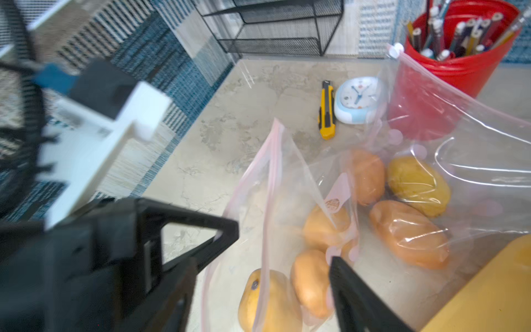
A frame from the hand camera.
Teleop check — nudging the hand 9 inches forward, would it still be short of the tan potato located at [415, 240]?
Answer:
no
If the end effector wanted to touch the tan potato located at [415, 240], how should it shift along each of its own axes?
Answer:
0.184 meters right; 0.089 meters down; 0.102 meters forward
